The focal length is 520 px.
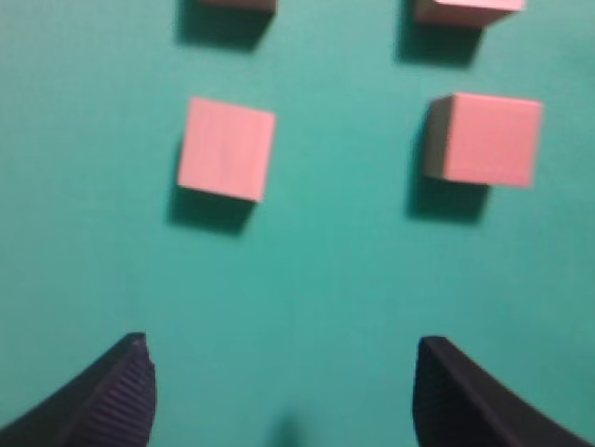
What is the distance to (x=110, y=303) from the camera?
217 millimetres

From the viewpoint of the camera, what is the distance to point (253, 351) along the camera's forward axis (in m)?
0.225

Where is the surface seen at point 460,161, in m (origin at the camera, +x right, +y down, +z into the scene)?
(0.060, -0.023, 0.194)

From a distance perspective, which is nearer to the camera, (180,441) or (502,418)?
(502,418)

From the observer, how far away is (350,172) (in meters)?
0.219

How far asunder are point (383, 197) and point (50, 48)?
0.147 meters

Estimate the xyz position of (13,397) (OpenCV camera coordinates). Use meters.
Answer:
(-0.120, 0.073, 0.218)

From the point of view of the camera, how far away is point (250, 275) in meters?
0.221

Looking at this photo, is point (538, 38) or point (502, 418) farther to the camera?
point (538, 38)

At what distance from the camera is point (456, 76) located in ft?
0.715

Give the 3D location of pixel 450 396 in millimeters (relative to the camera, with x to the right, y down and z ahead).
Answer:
(29, 32, 99)

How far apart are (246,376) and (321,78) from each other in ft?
0.430

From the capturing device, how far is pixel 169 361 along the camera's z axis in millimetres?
223

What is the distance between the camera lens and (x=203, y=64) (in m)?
0.209

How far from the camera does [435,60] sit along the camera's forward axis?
0.709 feet

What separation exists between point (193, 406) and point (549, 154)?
18.8cm

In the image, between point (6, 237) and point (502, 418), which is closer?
point (502, 418)

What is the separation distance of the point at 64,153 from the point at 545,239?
0.675 feet

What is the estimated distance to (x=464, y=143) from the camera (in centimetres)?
19.4

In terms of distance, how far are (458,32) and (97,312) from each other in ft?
0.619

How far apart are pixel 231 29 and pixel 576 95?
148 millimetres
